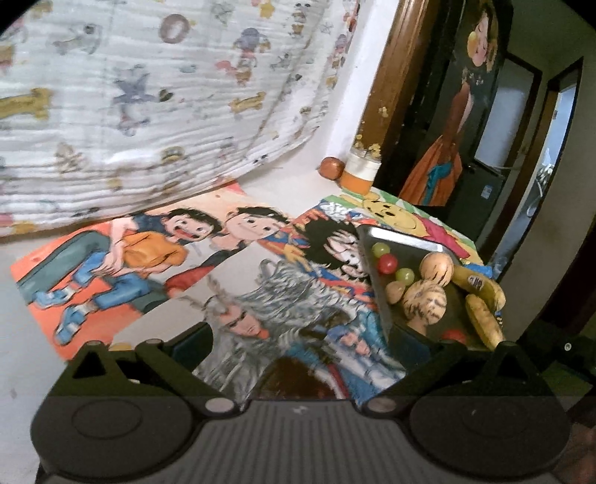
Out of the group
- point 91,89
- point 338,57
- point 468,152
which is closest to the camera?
point 91,89

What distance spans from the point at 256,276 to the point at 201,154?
7.26 inches

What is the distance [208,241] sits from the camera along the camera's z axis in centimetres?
32.2

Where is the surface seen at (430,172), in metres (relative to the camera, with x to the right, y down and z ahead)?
(0.574, -0.377, 1.085)

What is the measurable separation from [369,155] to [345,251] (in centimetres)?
33.3

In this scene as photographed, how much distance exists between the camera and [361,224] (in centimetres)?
47.9

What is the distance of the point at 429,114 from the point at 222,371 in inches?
40.79

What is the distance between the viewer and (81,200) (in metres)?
0.21

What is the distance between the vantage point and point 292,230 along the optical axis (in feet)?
1.33

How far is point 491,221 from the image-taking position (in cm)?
209.4

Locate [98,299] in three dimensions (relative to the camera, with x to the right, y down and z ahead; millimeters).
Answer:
(-175, 36, 191)

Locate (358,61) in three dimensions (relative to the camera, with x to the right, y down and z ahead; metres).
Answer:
(0.161, -0.543, 0.610)

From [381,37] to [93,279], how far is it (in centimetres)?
82.7

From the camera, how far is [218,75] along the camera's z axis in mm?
273

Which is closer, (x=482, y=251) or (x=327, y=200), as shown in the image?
(x=327, y=200)

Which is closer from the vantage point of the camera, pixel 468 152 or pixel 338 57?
pixel 338 57

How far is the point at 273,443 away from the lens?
4.6 cm

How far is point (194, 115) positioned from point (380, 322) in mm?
320

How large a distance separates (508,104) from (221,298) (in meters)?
2.73

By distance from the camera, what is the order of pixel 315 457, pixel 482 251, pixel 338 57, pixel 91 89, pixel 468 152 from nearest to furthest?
pixel 315 457 < pixel 91 89 < pixel 338 57 < pixel 468 152 < pixel 482 251

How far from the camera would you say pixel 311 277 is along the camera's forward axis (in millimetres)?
315

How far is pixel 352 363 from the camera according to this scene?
0.22 metres

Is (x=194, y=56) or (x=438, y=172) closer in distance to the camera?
(x=194, y=56)
